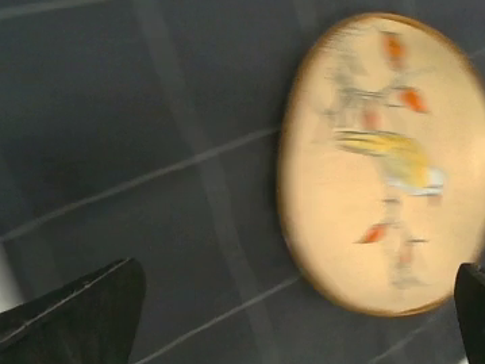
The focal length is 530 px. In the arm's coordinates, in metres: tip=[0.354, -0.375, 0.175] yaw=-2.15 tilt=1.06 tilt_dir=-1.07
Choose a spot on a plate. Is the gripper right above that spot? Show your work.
Plate: pixel (391, 163)
Where the gripper would land: (121, 244)
Gap right in the picture ≈ 0.178 m
Gap up in the picture ≈ 0.049 m
Picture right, in the arm's axes = (cos(yaw), sin(yaw)) = (cos(-2.15), sin(-2.15)) = (-0.547, -0.837)
Picture up, in the arm's axes = (-sin(yaw), cos(yaw)) = (0.837, -0.547)
Move = gap right · picture right + gap up · picture up = 0.178 · (-0.547, -0.837) + 0.049 · (0.837, -0.547) = (-0.056, -0.176) m
Target = tip + move = (0.354, -0.375) + (-0.056, -0.176) = (0.298, -0.551) m
Length of the move = √((-0.056)² + (-0.176)²) = 0.185 m
Lined up (within 0.02 m)? 0.185 ≥ 0.02, so no
